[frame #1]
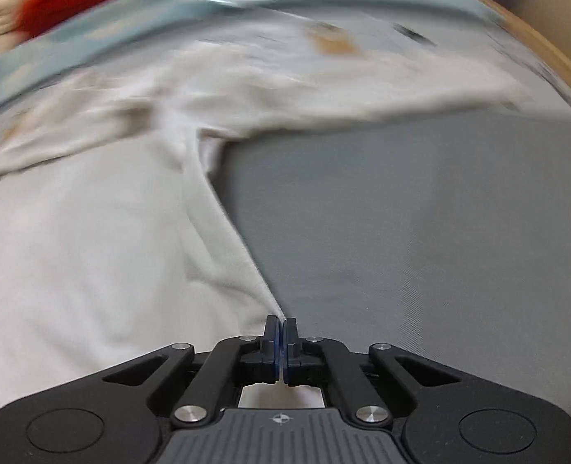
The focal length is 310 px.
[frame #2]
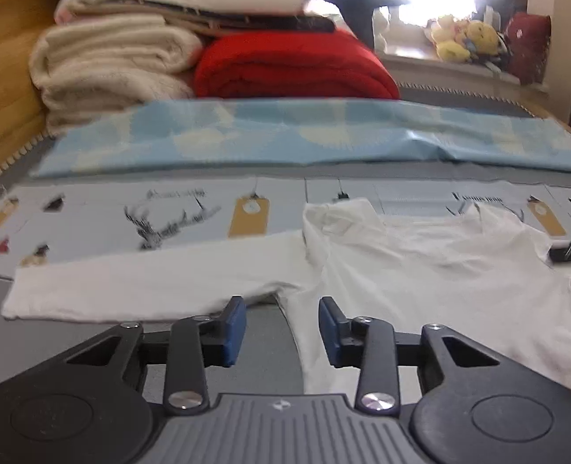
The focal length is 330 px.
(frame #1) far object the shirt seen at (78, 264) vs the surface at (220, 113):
the surface at (220, 113)
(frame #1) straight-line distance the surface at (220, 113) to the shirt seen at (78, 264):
21.6 cm
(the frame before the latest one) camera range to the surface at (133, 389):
5.9 cm
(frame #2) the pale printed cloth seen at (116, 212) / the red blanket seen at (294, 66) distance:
55.7 cm
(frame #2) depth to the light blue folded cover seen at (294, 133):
76.5 cm
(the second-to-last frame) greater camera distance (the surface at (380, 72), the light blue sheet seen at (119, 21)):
the light blue sheet seen at (119, 21)
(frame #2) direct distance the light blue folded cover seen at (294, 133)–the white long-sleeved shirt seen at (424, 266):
46.1 cm
